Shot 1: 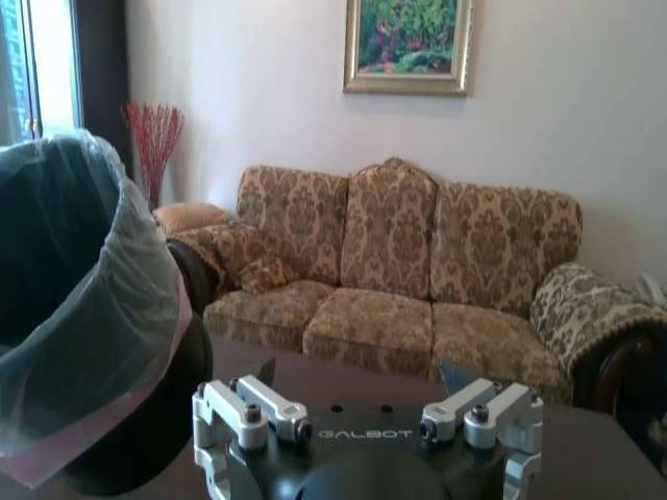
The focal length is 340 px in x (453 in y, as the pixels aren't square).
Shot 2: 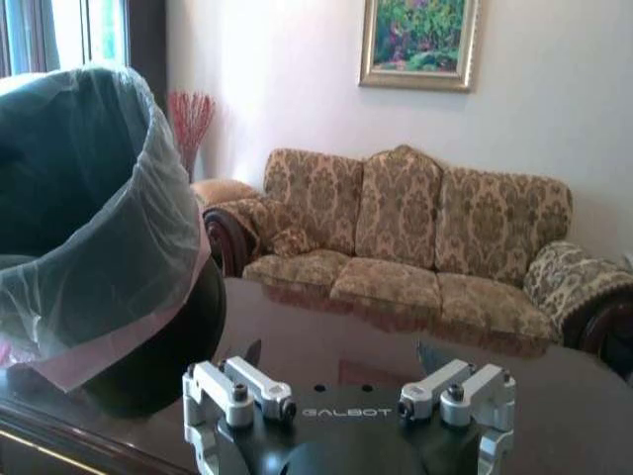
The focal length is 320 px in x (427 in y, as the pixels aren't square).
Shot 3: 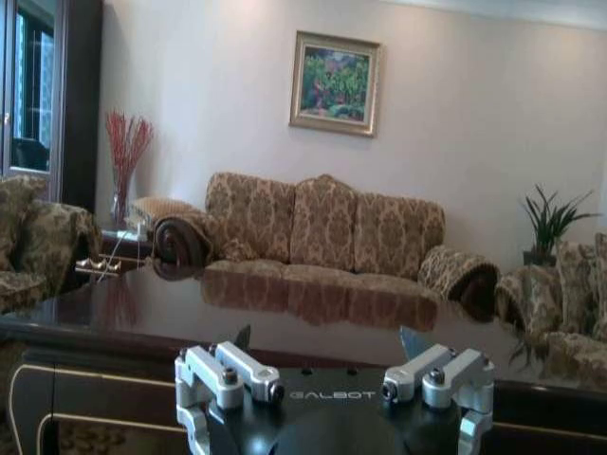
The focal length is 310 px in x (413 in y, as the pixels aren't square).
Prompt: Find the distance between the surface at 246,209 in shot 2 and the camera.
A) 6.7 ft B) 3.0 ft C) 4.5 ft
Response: A

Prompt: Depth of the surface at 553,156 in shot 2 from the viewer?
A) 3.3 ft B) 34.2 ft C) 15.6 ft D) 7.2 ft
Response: D

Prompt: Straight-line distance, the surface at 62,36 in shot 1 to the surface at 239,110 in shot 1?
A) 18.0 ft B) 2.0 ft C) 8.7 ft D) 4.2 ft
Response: D

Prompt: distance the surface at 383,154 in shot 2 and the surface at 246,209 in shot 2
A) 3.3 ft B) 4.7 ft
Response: A

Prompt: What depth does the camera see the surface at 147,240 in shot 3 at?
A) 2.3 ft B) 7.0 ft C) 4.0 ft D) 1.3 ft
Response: B

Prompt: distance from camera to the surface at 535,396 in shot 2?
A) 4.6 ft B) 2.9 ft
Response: B

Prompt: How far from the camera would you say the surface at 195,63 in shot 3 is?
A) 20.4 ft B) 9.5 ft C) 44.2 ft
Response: B

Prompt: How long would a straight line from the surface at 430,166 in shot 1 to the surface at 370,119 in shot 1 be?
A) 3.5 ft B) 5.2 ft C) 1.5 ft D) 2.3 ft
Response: C

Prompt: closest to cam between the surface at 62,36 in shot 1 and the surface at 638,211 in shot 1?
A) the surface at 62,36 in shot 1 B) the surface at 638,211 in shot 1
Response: B

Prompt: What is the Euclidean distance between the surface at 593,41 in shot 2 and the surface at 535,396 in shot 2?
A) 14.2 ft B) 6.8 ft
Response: B

